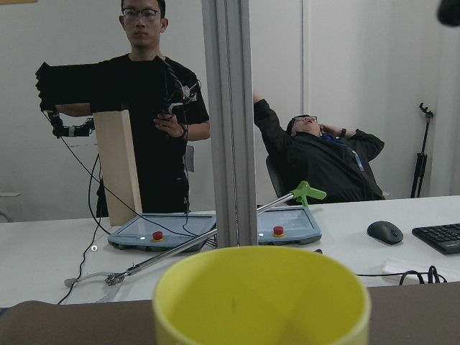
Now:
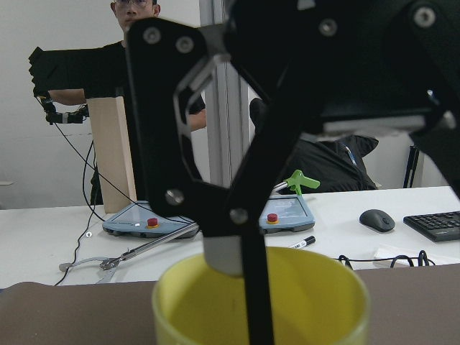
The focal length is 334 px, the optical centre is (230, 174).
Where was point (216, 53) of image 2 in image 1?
moved
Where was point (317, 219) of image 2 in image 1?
[324, 231]
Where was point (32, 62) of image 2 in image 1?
[39, 78]
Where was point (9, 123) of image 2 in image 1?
[17, 136]
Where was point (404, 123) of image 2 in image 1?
moved
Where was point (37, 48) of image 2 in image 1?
[44, 63]
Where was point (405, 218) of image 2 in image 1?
[413, 230]
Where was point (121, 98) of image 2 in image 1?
[126, 111]
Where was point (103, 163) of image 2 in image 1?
[108, 176]
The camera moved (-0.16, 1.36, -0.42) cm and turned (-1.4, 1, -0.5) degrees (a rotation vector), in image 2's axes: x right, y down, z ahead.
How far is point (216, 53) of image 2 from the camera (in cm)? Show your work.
In image 1: it moved, so can't triangulate
Depth ≈ 12.2 cm
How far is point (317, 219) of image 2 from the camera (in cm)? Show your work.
In image 1: (324, 231)
Lens distortion: small
With the camera's turn undone = (324, 231) rotated by (1.4, -1, 0.5) degrees = (317, 223)
Disparity in y = 223 − 219 = 4 px, too small to triangulate
Depth ≈ 103.2 cm
